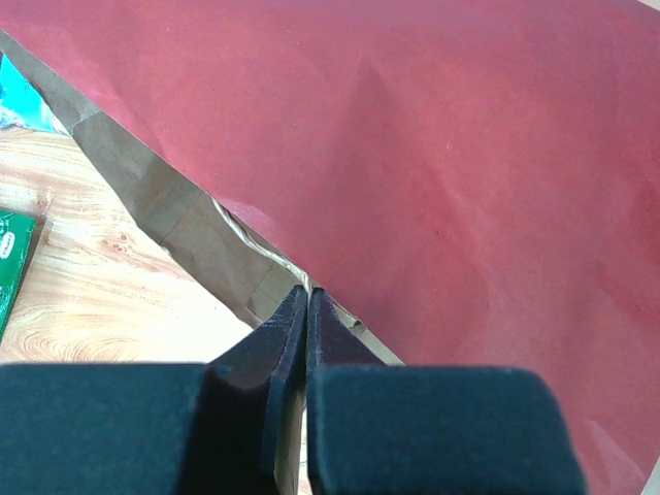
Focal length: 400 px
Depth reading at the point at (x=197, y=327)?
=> 13.8 inches
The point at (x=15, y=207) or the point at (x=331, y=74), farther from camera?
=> The point at (x=15, y=207)
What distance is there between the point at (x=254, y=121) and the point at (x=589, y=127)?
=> 6.5 inches
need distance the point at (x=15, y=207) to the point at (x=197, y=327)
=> 8.6 inches
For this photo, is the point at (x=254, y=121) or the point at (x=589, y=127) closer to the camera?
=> The point at (x=254, y=121)
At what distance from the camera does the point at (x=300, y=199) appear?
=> 6.3 inches
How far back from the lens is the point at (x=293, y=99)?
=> 7.0 inches
